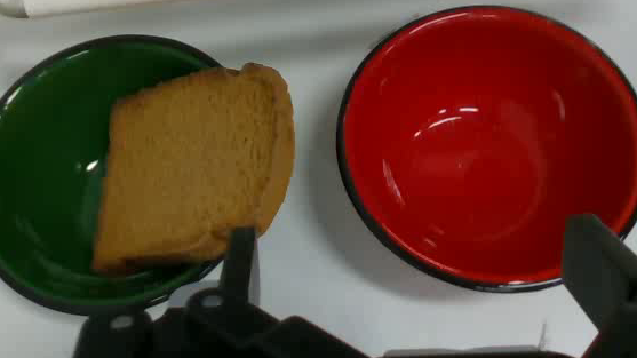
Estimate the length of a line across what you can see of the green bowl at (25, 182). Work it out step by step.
Real span ≈ 14.6 cm
Opposite edges: (86, 313), (95, 40)
Span in pixels = √((95 - 86)² + (313 - 40)²) = 273 px
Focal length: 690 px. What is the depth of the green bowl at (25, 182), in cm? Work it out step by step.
Distance = focal length × real span / span in pixels = 690 × 14.6 / 273 = 36.9 cm
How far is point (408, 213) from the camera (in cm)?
38.2
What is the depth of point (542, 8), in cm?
43.4
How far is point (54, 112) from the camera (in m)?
0.384
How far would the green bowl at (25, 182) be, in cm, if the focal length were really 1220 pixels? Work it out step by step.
Distance = focal length × real span / span in pixels = 1220 × 14.6 / 273 = 65.2 cm
